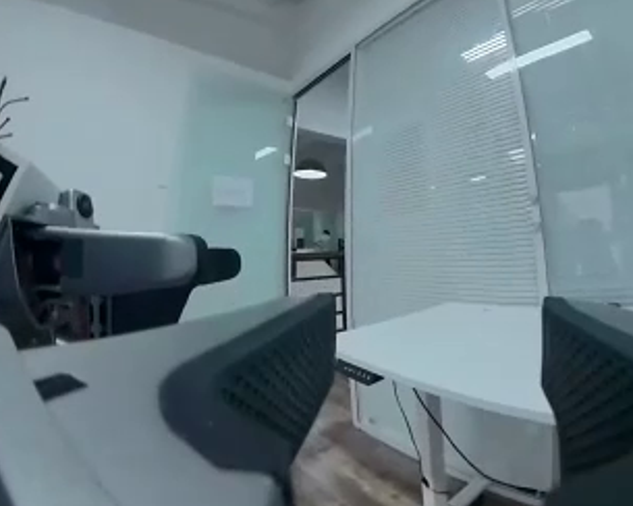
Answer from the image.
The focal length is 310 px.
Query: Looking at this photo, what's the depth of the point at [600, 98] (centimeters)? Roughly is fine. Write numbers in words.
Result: sixty centimetres
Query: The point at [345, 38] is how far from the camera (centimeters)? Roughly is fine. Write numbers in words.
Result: one hundred eighty-two centimetres
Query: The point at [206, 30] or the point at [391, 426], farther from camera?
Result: the point at [206, 30]
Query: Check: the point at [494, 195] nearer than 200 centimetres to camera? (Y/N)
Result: Y
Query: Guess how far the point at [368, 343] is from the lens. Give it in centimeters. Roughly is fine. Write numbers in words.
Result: eighty-three centimetres
